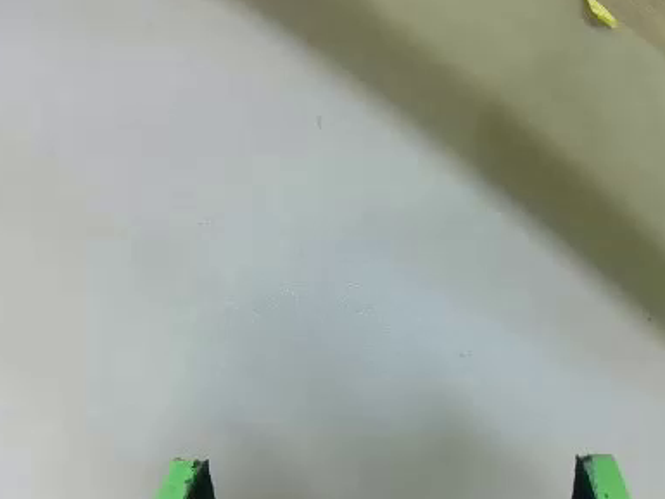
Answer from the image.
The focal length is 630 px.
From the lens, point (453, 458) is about twenty-one centimetres away.
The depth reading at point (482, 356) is twenty-two centimetres.
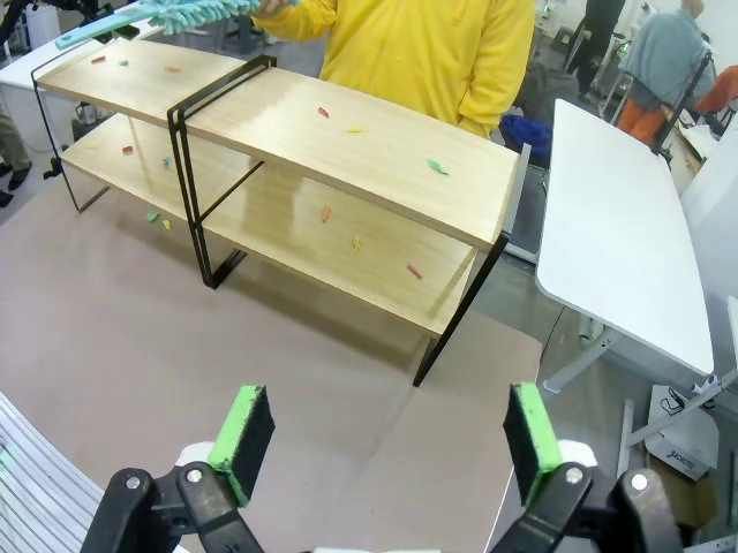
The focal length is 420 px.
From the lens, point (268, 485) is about fifty-one centimetres away.
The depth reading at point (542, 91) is two hundred five centimetres.
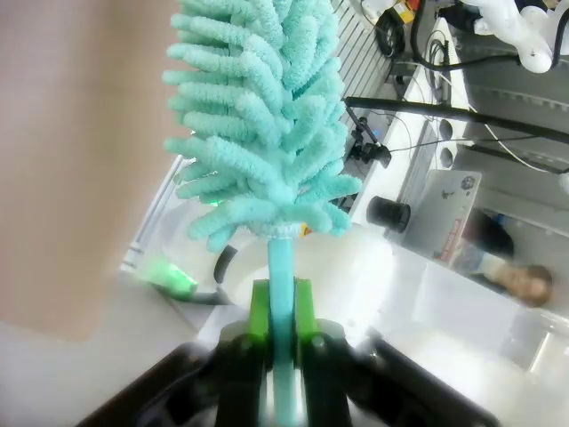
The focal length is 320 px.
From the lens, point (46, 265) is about thirty-three centimetres away.
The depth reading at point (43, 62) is twenty-five centimetres.
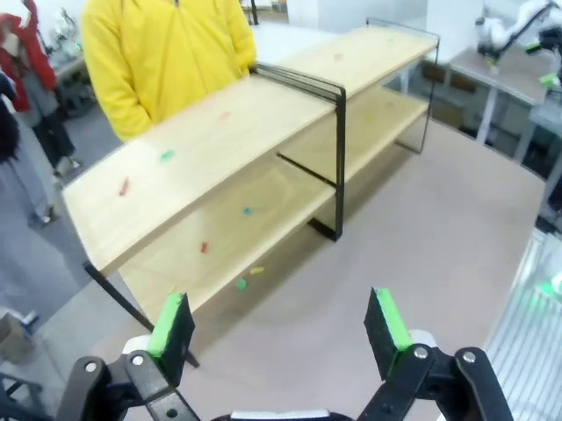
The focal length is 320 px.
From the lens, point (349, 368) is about fifty-two centimetres away.
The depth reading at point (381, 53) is fifty-six centimetres.
